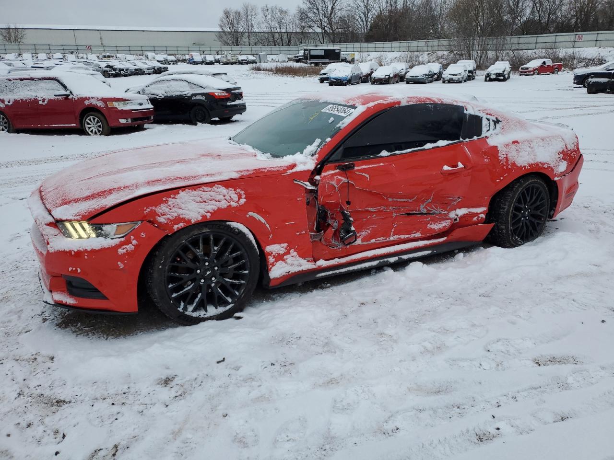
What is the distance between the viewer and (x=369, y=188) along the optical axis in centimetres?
334

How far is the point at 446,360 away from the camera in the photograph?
2.60 m

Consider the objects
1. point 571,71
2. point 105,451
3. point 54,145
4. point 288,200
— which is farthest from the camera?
point 571,71

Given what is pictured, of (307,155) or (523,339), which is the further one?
(307,155)

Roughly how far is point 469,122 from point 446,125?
274 millimetres

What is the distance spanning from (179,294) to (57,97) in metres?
10.1

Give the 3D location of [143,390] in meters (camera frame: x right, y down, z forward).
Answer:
(-0.90, 0.88, 2.39)

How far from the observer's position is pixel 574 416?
7.07 ft

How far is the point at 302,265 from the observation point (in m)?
3.22

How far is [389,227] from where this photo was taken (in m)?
3.53

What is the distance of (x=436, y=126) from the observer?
12.3 feet

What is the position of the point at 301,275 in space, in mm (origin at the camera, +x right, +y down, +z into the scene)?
(-38, 339, 3250)

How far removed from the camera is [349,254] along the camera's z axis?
3.43 m

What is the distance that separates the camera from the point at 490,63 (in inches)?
1574

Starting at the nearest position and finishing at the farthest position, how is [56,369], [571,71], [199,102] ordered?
[56,369] → [199,102] → [571,71]

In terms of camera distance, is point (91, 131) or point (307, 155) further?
point (91, 131)

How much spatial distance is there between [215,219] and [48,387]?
4.36ft

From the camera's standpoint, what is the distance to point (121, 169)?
3.22 meters

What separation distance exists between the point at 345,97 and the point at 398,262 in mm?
1558

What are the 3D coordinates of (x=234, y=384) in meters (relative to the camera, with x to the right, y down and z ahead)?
(-0.41, 0.86, 2.44)

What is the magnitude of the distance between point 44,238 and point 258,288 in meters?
1.55

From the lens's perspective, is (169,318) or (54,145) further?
(54,145)

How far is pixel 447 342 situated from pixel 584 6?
6609cm
